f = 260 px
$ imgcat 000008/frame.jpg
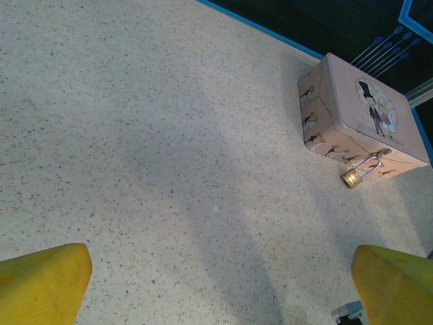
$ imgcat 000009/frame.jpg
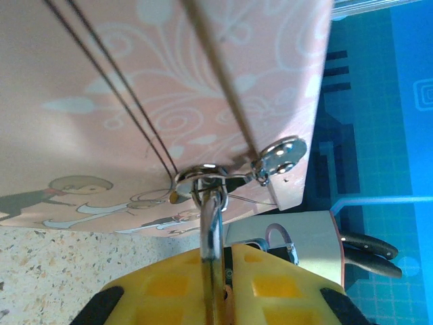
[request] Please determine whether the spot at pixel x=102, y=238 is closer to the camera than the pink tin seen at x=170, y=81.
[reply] nope
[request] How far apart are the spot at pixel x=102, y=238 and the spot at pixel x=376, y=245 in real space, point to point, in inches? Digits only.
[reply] 21.0
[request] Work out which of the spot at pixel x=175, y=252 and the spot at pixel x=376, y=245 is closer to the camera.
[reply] spot at pixel x=175, y=252
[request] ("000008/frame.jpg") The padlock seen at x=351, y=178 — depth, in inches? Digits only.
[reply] 19.1
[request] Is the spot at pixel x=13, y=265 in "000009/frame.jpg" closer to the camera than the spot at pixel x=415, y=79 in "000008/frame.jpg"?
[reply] yep
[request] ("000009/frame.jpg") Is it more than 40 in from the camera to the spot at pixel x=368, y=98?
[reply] nope
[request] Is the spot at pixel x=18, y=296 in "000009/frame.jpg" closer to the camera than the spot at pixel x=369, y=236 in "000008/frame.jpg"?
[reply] yep
